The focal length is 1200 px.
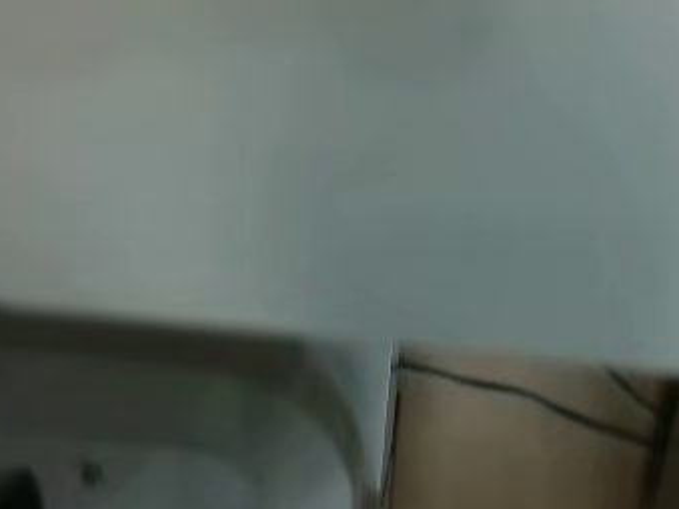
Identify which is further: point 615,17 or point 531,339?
point 531,339

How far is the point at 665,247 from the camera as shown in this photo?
26.8 cm

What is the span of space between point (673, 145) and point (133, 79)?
120mm

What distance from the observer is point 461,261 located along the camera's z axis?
0.911 feet

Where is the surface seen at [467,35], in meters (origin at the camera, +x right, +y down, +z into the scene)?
(0.027, -0.047, 0.257)

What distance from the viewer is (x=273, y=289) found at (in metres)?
0.288

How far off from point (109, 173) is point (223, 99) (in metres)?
0.033

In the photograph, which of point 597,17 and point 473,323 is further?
point 473,323

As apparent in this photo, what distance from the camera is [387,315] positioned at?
0.286 meters

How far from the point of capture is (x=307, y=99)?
26.8 centimetres

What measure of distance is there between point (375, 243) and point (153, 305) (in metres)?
0.061

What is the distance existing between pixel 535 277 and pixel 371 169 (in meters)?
0.045

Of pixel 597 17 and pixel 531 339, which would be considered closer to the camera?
pixel 597 17

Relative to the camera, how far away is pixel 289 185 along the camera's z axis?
278 mm

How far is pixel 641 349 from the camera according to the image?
0.278 meters

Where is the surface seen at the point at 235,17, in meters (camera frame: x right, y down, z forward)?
(-0.022, -0.051, 0.263)

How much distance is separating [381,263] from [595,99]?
0.063 meters

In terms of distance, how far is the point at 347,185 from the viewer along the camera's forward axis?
0.904 ft

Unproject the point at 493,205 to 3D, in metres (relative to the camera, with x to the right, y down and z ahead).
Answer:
(0.035, -0.011, 0.272)

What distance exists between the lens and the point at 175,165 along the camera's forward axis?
28.0 centimetres
